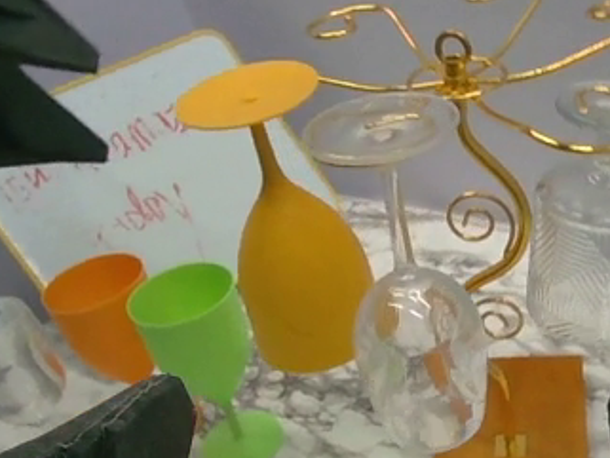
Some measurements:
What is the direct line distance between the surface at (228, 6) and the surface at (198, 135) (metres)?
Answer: 0.204 metres
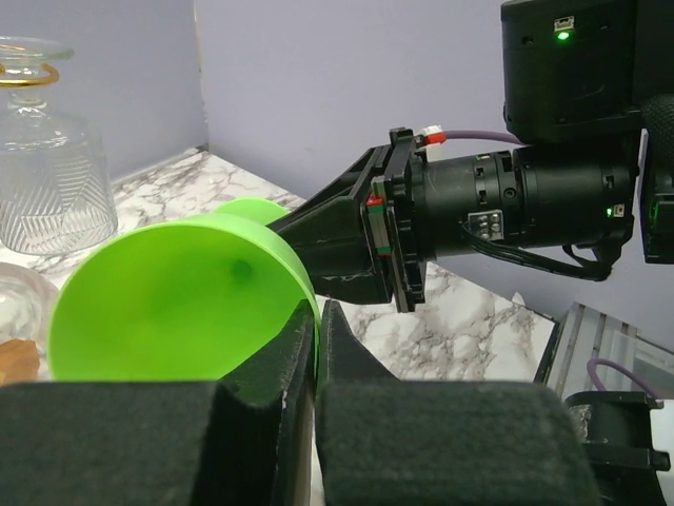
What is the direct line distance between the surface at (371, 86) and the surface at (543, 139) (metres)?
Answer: 0.463 metres
